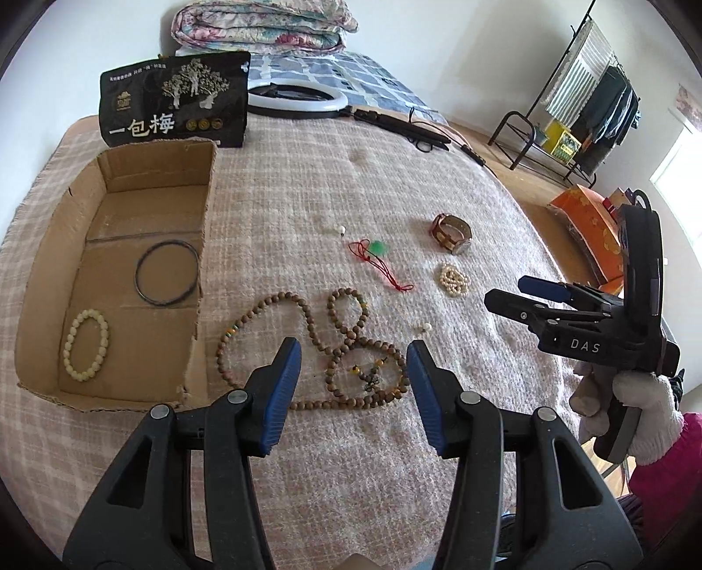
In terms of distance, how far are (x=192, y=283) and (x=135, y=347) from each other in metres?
0.08

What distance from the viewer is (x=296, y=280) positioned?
24.8cm

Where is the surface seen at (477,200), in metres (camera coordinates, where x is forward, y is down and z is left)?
(0.434, -0.136, -0.225)

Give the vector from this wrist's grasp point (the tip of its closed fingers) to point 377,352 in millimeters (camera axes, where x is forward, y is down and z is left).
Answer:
(101, 32, -23)

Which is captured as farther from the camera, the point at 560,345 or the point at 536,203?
the point at 536,203

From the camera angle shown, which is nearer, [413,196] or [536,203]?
[413,196]

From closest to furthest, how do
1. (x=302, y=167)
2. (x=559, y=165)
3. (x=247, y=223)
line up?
(x=247, y=223)
(x=302, y=167)
(x=559, y=165)

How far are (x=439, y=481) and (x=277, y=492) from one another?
0.14 metres

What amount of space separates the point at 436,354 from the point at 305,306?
13.3 centimetres

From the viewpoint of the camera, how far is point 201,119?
0.28m

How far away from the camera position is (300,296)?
0.24m

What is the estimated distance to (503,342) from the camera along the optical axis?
27.8 centimetres

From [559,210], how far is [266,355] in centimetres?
187.6

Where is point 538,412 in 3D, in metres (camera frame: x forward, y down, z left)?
(0.062, 0.043, -0.058)

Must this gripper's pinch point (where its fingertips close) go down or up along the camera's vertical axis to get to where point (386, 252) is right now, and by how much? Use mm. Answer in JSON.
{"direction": "up", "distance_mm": 61}

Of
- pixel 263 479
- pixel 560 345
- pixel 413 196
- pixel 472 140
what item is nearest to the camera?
pixel 560 345

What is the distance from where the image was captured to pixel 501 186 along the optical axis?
51.6cm

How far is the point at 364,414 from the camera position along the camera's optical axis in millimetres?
198

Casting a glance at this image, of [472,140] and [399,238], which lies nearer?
[399,238]

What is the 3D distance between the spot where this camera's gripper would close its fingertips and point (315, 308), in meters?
0.11

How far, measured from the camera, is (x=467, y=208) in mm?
407

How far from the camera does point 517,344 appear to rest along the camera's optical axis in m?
0.28

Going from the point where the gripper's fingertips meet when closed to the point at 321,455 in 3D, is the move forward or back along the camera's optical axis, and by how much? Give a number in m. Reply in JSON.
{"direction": "forward", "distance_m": 0.040}

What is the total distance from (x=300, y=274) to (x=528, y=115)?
6.720 feet

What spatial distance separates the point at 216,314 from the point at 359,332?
0.413ft

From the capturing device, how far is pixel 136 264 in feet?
0.65

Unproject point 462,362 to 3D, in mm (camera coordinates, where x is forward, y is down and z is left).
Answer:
(249, 88, -112)
